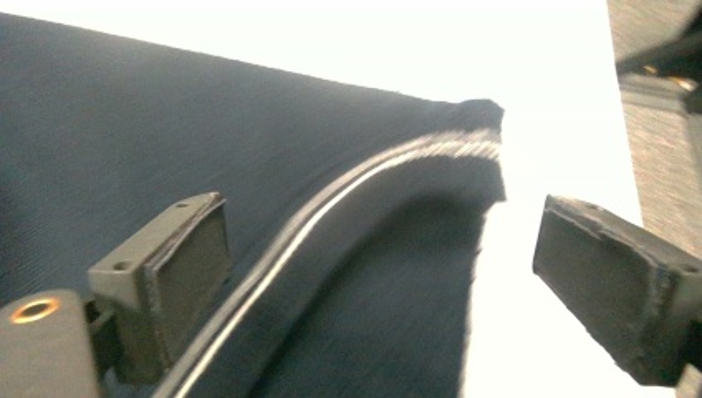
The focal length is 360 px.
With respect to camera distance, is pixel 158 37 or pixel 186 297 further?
pixel 158 37

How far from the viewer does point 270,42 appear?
0.191m

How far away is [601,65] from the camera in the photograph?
0.568 feet

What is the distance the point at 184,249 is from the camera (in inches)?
3.14

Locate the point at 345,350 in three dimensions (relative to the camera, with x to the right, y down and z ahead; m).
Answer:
(-0.001, 0.043, 0.103)

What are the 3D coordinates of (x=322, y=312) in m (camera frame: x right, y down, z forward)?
(-0.008, 0.034, 0.110)

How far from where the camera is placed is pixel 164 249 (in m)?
0.074

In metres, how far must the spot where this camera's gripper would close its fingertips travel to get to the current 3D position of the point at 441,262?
0.027

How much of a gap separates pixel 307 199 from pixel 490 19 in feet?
0.490

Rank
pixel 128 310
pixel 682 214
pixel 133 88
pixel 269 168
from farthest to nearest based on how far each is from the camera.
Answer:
pixel 682 214, pixel 133 88, pixel 269 168, pixel 128 310

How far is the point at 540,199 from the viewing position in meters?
0.132

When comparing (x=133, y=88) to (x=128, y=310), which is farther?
(x=133, y=88)

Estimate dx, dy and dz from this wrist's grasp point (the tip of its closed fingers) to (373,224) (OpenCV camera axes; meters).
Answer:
(-0.001, 0.000, 0.015)

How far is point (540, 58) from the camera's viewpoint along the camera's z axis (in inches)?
7.03

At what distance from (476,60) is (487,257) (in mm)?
109

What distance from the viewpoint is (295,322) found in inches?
4.16

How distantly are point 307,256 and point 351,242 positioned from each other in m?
0.016

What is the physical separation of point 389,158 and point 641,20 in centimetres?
175.4

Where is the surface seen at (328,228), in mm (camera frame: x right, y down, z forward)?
(-7, 10, 127)

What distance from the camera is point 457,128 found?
159mm

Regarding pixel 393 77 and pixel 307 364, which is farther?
pixel 393 77

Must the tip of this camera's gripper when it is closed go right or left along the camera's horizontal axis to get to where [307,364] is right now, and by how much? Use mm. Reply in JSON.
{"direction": "left", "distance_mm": 21}

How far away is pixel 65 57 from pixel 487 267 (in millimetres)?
228

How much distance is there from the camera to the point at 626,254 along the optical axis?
0.067 meters

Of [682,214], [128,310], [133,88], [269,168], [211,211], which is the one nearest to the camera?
[128,310]

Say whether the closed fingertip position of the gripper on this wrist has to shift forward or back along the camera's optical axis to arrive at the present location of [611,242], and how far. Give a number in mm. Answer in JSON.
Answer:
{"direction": "back", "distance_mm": 42}

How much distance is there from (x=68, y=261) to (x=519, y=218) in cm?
16.3
